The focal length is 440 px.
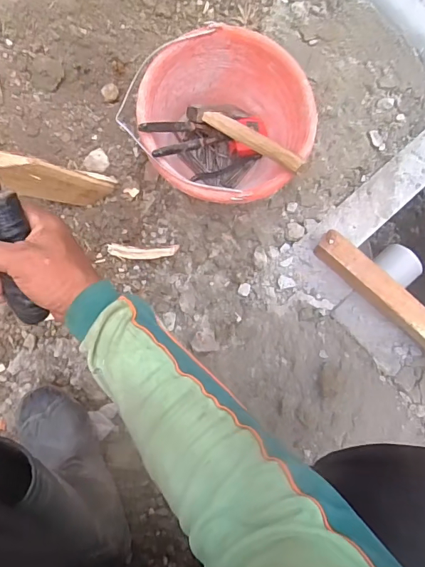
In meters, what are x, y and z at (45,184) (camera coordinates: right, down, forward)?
(-0.226, -0.134, 0.591)

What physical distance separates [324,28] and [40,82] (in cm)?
50.9

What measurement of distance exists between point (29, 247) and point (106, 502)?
345 millimetres

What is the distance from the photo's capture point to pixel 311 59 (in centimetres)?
78.0

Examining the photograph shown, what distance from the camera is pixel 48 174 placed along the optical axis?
1.890ft

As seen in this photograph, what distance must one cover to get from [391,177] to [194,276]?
37.8cm

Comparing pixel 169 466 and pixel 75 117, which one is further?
pixel 75 117

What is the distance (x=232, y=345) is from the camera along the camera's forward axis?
2.335 ft

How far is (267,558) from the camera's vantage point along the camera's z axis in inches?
11.55

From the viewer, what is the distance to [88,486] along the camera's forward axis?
533 millimetres

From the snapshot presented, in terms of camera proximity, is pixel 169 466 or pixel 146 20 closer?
pixel 169 466

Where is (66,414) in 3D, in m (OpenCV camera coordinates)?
(-0.211, 0.189, 0.636)

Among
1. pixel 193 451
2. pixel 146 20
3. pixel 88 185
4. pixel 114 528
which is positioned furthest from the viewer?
pixel 146 20

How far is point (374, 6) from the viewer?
2.577 ft

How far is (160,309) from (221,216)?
18.6cm

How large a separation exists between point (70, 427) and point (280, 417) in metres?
0.32

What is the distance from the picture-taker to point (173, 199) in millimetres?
745

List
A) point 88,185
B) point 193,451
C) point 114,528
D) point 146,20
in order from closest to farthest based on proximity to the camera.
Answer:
point 193,451, point 114,528, point 88,185, point 146,20

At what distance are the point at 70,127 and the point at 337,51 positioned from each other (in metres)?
0.49

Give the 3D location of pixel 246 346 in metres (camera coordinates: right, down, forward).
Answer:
(0.055, 0.101, 0.710)

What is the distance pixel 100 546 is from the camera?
49.2 centimetres

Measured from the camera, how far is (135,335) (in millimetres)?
386

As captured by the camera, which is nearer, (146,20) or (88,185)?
(88,185)
